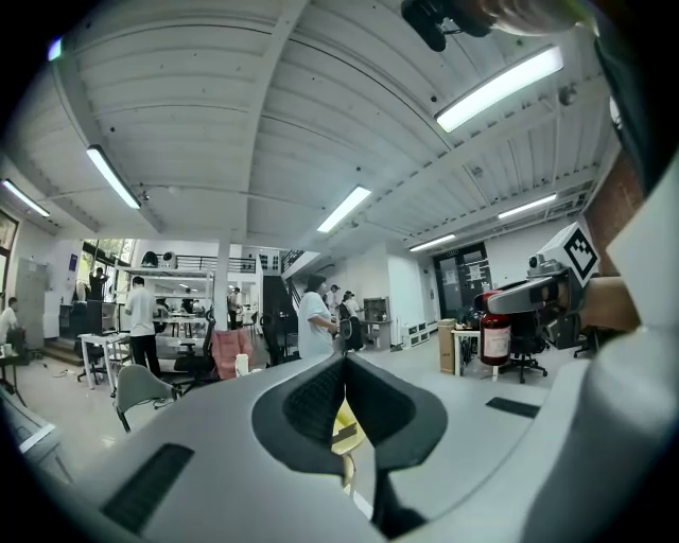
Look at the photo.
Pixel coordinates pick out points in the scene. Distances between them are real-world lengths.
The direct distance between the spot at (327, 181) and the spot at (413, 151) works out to 1.19 m.
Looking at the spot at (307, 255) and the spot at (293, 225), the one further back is the spot at (307, 255).
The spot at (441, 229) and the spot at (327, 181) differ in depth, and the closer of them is the spot at (327, 181).
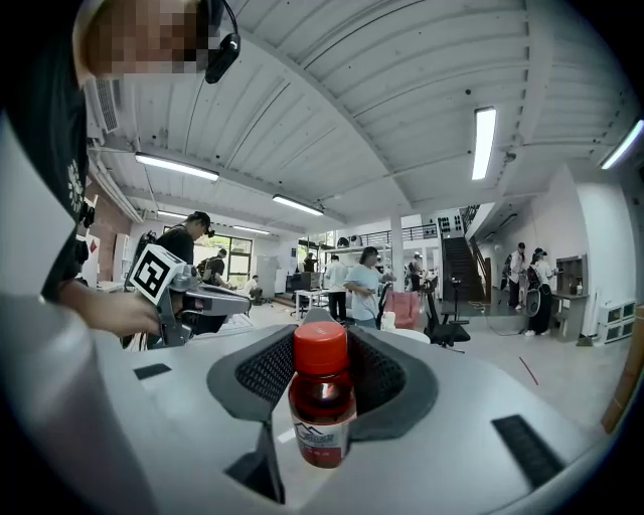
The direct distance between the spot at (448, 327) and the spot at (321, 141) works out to 2.91 m.
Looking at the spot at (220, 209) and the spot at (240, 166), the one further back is the spot at (220, 209).
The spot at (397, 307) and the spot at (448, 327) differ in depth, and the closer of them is the spot at (448, 327).
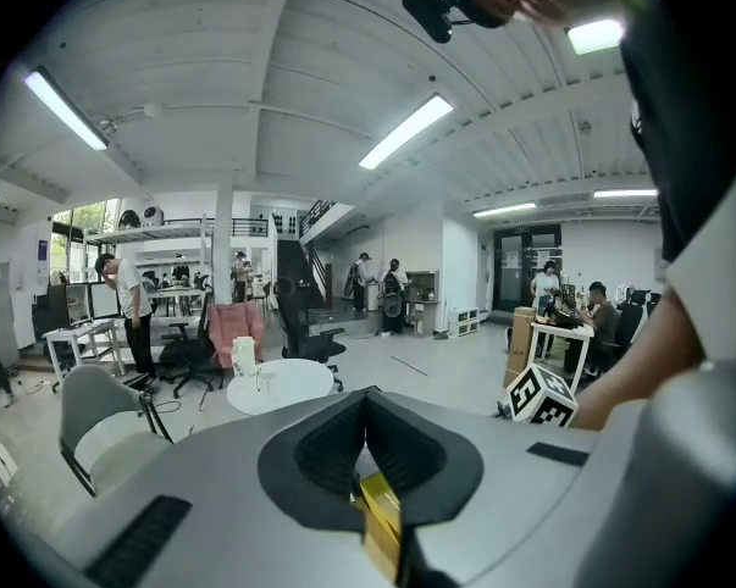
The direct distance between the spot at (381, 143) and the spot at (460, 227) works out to 2.86 m.
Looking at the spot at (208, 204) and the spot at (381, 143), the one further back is the spot at (208, 204).
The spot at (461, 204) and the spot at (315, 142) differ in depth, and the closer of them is the spot at (315, 142).
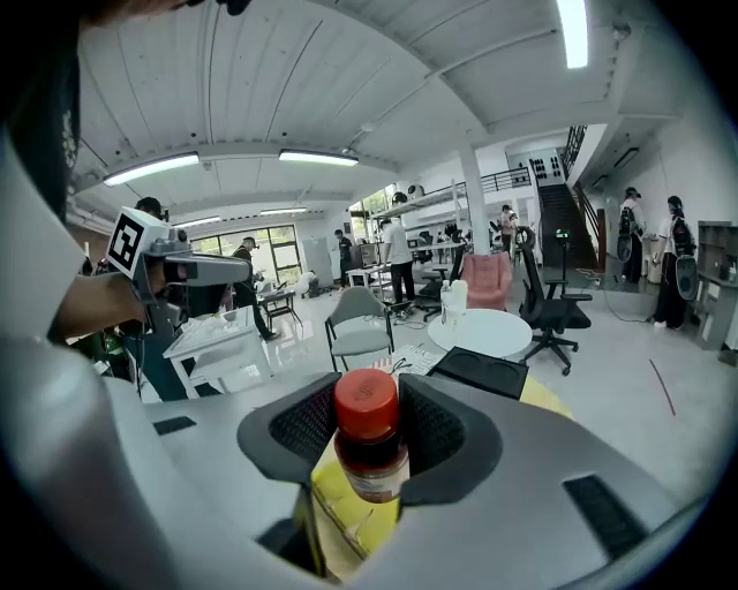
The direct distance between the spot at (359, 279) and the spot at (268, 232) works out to 3.57 m.
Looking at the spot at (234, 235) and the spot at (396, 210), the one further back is the spot at (234, 235).
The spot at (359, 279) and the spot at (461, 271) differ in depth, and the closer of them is the spot at (461, 271).
